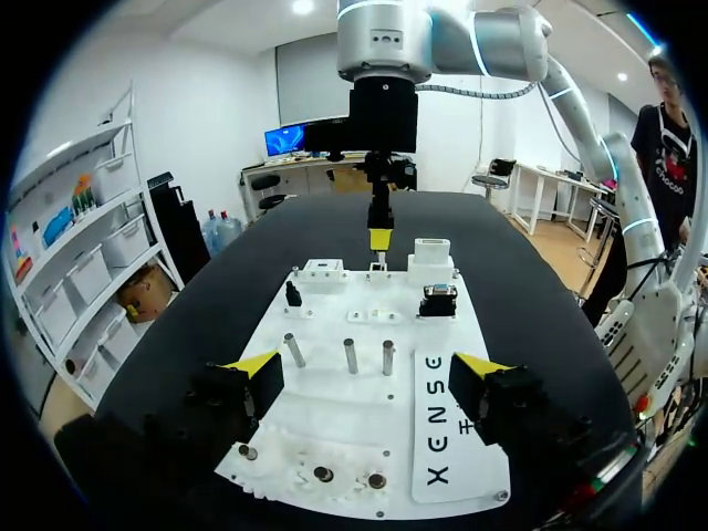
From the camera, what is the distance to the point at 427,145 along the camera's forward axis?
8.216 feet

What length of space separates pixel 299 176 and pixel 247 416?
3.034 m

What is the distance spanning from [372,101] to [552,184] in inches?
135.16

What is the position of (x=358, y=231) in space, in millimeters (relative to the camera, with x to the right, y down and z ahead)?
(-12, -80, 479)

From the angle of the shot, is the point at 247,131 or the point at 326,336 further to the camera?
the point at 247,131

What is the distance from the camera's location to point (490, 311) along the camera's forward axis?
0.832ft

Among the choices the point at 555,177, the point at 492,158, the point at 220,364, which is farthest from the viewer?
the point at 492,158

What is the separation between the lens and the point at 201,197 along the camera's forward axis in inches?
68.31

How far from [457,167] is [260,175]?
241.4 cm

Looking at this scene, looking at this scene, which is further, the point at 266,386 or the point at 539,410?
the point at 266,386

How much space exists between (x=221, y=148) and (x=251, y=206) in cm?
80.4

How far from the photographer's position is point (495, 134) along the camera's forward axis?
2225 mm

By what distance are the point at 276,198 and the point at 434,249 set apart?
78.35 inches

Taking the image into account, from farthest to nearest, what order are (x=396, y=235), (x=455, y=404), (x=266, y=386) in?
(x=396, y=235) → (x=455, y=404) → (x=266, y=386)

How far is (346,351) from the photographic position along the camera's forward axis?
0.179 m

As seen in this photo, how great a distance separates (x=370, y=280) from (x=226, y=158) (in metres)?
2.506

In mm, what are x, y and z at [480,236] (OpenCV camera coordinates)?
(238, -70, 435)

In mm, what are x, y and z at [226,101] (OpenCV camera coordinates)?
(-1495, -1826, 1679)

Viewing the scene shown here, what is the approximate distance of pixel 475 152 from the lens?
2418 mm

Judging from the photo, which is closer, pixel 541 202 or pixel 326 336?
pixel 326 336

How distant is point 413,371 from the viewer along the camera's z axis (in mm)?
194

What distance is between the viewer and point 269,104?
2390 mm

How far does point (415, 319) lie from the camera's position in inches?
9.86
